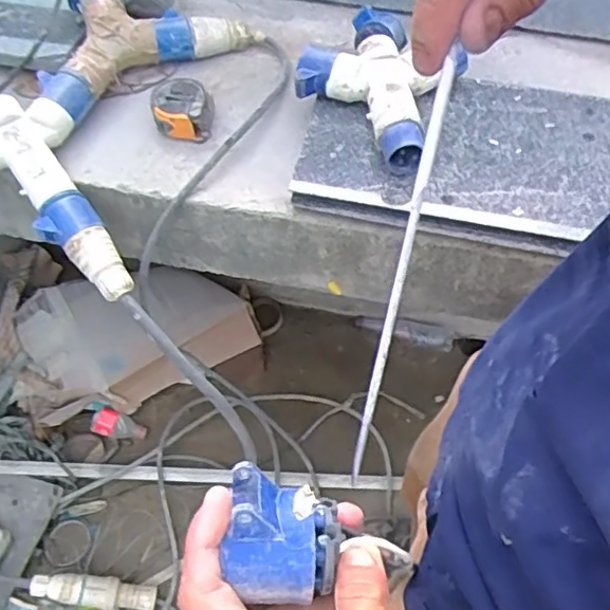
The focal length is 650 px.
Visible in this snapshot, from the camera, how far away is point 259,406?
1.333 meters

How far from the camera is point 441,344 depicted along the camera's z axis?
138.2 cm

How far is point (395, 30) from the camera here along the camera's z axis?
0.754 meters

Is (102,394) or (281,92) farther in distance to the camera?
(102,394)

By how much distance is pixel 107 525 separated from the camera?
1214 mm

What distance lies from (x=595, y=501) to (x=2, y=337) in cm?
128.2

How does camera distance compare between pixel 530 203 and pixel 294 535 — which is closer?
pixel 294 535

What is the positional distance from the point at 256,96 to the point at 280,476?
729 mm

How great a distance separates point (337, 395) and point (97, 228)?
0.793 metres

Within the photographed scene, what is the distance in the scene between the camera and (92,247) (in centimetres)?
68.2

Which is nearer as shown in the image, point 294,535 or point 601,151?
point 294,535

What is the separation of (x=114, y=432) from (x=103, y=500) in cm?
13.1

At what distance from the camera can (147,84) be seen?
0.817 m

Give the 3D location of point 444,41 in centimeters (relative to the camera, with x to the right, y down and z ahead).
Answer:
(4.9, -9.2, 22.9)

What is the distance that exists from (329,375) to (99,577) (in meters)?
0.595

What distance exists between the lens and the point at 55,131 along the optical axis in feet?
2.404

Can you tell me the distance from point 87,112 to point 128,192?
115 mm

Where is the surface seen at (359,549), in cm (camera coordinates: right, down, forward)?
(2.5, 10.9, 28.8)

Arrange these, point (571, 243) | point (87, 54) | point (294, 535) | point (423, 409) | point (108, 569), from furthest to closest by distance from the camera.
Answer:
point (423, 409) → point (108, 569) → point (87, 54) → point (571, 243) → point (294, 535)

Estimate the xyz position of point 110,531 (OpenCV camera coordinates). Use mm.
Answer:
(-367, 427, 1210)

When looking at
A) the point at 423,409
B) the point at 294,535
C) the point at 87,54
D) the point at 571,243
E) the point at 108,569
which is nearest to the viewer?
the point at 294,535

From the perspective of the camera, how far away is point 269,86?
81.0 centimetres

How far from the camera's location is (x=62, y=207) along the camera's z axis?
26.84 inches
